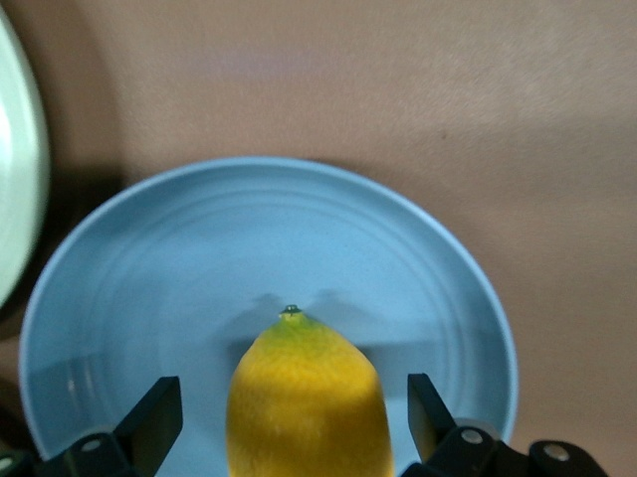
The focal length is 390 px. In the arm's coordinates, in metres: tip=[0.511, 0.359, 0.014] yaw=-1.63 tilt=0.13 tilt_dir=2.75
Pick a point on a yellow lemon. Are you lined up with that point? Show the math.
Yellow lemon: pixel (307, 398)
Going straight down, the gripper lands at: (295, 380)
Error right in the image ≈ 0.008 m
Error up in the image ≈ 0.018 m (as if seen from straight overhead; perspective puts the point's pixel below the landing spot)
Image right, in the arm's axes = (cos(yaw), sin(yaw)) = (cos(-1.63), sin(-1.63)) = (-0.059, -0.998)
Image up, in the arm's axes = (-sin(yaw), cos(yaw)) = (0.998, -0.059)
Move = error right × image right + error up × image up = 0.008 × (-0.059, -0.998) + 0.018 × (0.998, -0.059) = (0.017, -0.009) m
New position = tip + move = (0.511, 0.359) + (0.017, -0.009) = (0.528, 0.350) m
Distance to move = √(0.017² + (-0.009)²) = 0.019 m
Lined up (within 0.02 m)? 0.019 < 0.02, so yes
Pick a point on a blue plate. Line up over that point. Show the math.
Blue plate: pixel (200, 258)
Going straight down, the gripper lands at: (295, 380)
Error right in the image ≈ -0.038 m
Error up in the image ≈ 0.052 m
Image right, in the arm's axes = (cos(yaw), sin(yaw)) = (cos(-1.63), sin(-1.63)) = (-0.059, -0.998)
Image up, in the arm's axes = (-sin(yaw), cos(yaw)) = (0.998, -0.059)
Move = error right × image right + error up × image up = -0.038 × (-0.059, -0.998) + 0.052 × (0.998, -0.059) = (0.054, 0.035) m
New position = tip + move = (0.511, 0.359) + (0.054, 0.035) = (0.565, 0.394) m
Distance to move = √(0.054² + 0.035²) = 0.064 m
Lined up to begin with (within 0.02 m)? 0.064 ≥ 0.02, so no
